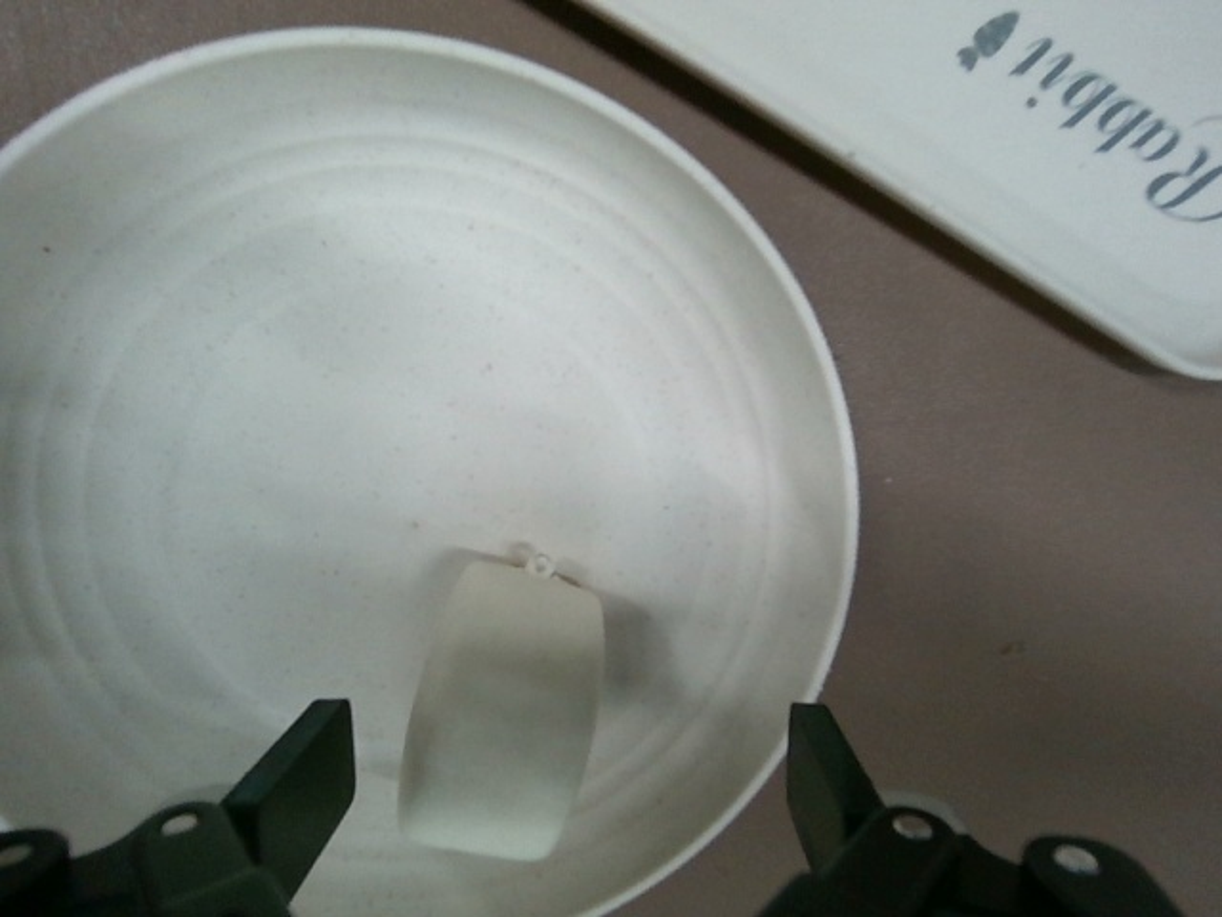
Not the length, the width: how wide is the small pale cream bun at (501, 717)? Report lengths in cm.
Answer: 3.7 centimetres
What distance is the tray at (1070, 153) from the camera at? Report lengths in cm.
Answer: 17.6 centimetres
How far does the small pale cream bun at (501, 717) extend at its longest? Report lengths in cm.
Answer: 6.5 centimetres
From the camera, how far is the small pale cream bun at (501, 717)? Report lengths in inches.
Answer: 5.7 inches
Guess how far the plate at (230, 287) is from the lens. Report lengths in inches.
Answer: 6.3 inches
